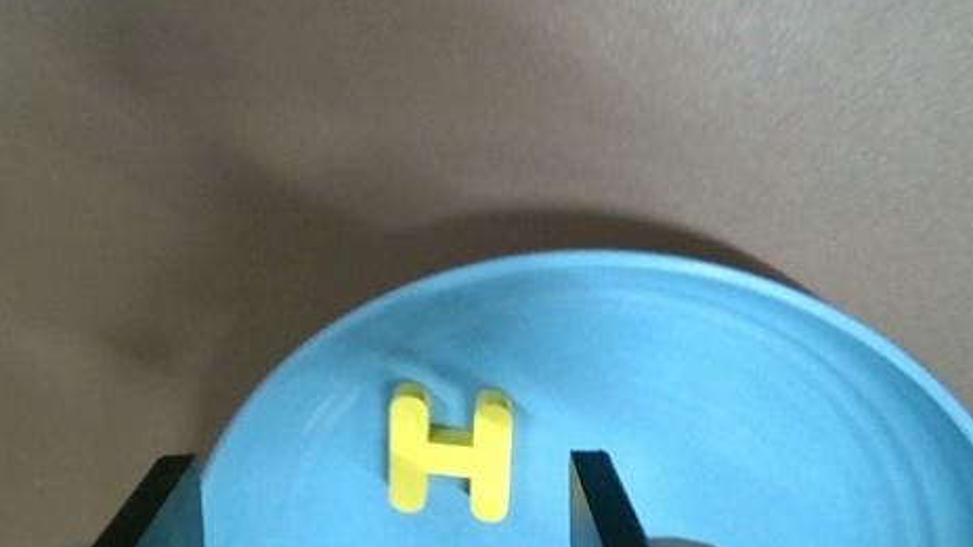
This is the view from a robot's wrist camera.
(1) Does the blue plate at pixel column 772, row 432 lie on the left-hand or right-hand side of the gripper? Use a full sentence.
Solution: Measured against the claw, the blue plate at pixel column 772, row 432 lies right.
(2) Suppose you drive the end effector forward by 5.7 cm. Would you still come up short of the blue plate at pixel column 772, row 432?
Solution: Nope.
